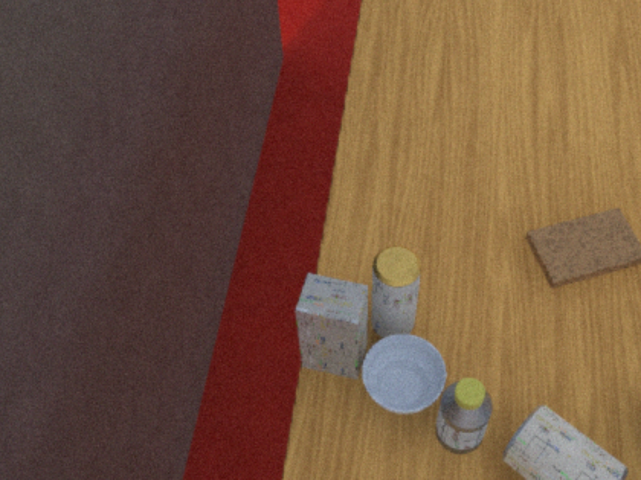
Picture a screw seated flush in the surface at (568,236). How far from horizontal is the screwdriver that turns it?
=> roughly 90°
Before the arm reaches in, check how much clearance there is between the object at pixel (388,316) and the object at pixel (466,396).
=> roughly 10.1 cm
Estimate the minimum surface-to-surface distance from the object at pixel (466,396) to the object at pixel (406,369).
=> roughly 0.6 cm
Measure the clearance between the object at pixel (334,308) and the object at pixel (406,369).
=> roughly 0.7 cm
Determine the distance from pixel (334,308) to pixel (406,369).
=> roughly 15.5 cm
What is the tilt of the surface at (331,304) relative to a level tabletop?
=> roughly 0°
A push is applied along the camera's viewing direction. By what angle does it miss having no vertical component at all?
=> roughly 56°
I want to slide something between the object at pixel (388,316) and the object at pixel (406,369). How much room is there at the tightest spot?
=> roughly 1.6 cm
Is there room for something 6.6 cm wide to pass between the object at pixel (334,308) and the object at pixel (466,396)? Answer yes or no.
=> yes
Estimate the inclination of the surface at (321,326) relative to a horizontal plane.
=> roughly 90°
